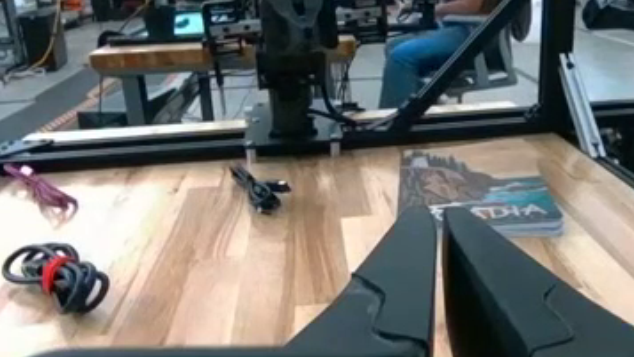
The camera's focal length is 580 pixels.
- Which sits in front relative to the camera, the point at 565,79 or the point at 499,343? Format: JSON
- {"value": "point at 499,343"}
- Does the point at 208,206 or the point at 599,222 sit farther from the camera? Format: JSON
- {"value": "point at 208,206"}
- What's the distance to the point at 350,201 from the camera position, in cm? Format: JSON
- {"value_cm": 61.1}
